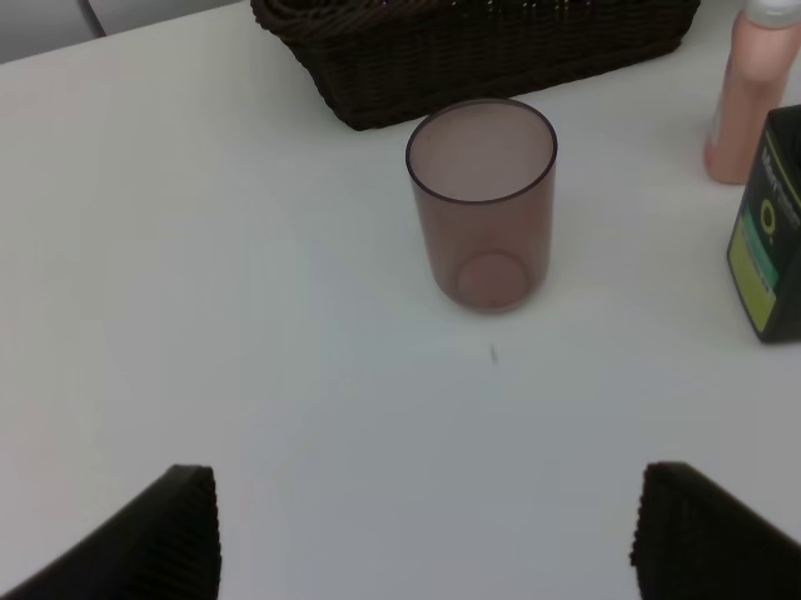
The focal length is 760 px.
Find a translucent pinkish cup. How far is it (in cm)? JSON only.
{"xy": [482, 206], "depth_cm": 32.4}
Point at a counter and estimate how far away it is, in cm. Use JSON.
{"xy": [227, 288], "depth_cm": 43.5}
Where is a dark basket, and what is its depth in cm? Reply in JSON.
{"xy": [476, 51], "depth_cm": 45.7}
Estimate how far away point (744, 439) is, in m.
0.348
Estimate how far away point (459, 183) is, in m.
0.385
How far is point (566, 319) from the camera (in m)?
0.397
